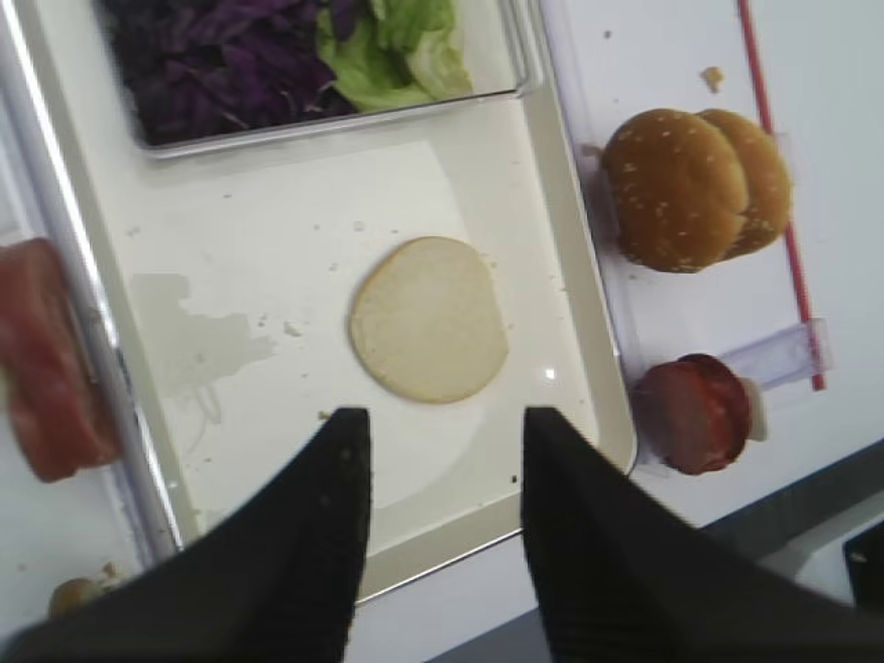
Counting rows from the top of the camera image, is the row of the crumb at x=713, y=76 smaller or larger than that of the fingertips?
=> Smaller.
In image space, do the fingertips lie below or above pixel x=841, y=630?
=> Above.
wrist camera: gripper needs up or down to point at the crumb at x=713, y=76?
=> Up.
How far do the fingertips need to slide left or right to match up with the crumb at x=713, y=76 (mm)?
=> 182mm right.
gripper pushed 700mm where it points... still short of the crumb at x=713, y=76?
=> No.
